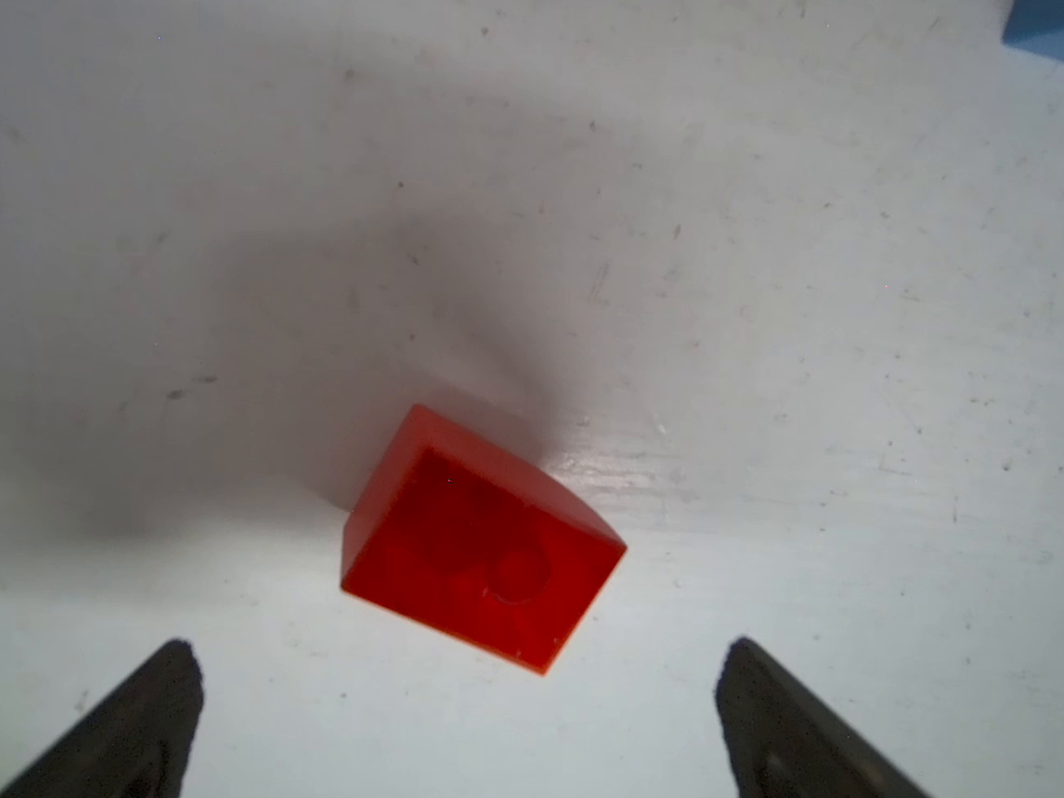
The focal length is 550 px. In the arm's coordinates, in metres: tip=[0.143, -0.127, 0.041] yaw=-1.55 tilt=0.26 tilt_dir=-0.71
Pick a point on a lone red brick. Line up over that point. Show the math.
Lone red brick: pixel (481, 543)
Spot straight below the gripper: (438, 612)
Error right in the image ≈ 0.008 m
Error up in the image ≈ 0.013 m
Image right, in the arm's axes = (cos(yaw), sin(yaw)) = (cos(-1.55), sin(-1.55)) = (0.021, -1.000)
Image up, in the arm's axes = (-sin(yaw), cos(yaw)) = (1.000, 0.021)
Move = error right × image right + error up × image up = 0.008 × (0.021, -1.000) + 0.013 × (1.000, 0.021) = (0.013, -0.008) m
Goal = tip + move = (0.143, -0.127) + (0.013, -0.008) = (0.156, -0.135) m
Length of the move = √(0.013² + (-0.008)²) = 0.015 m
Lined up already (within 0.02 m)? 0.015 < 0.02, so yes
